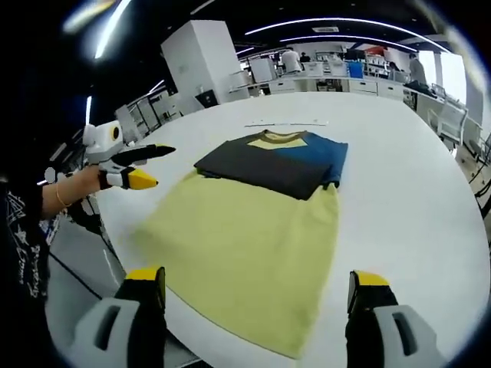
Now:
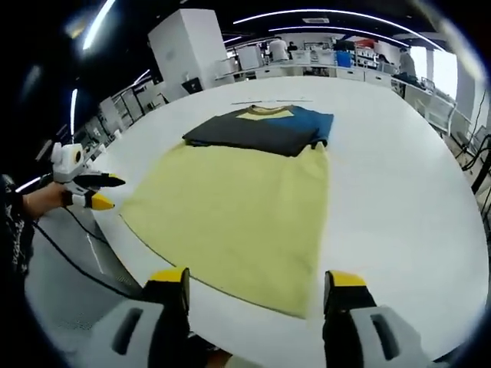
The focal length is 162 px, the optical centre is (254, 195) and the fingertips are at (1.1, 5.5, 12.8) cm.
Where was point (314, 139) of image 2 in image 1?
[326, 178]
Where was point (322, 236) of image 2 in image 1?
[324, 288]
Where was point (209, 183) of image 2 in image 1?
[218, 225]
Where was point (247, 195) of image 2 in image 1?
[255, 242]
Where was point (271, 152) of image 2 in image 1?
[282, 192]
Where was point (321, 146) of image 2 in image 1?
[333, 188]
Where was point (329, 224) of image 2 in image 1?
[332, 277]
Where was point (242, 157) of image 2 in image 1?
[252, 196]
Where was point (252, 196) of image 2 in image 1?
[260, 244]
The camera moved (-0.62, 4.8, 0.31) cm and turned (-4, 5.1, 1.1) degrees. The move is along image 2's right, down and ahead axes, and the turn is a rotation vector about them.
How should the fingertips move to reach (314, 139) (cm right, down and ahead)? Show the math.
Match in image 1: (326, 178)
Lens distortion: too large to triangulate
Depth ≈ 25.1 cm
Right of the camera ≈ 10.2 cm
Down from the camera ≈ -9.6 cm
From the fingertips = (right, down, depth) - fingertips = (10.2, -9.6, 25.1) - (1.1, 5.5, 12.8) = (9.1, -15.1, 12.3) cm
Is that point where the fingertips would close? no
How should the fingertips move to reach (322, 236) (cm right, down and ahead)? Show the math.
Match in image 1: (324, 288)
Lens distortion: too large to triangulate
Depth ≈ 14.9 cm
Right of the camera ≈ 6.9 cm
Down from the camera ≈ 4.1 cm
From the fingertips = (right, down, depth) - fingertips = (6.9, 4.1, 14.9) - (1.1, 5.5, 12.8) = (5.8, -1.4, 2.1) cm
Is that point where the fingertips would close? no
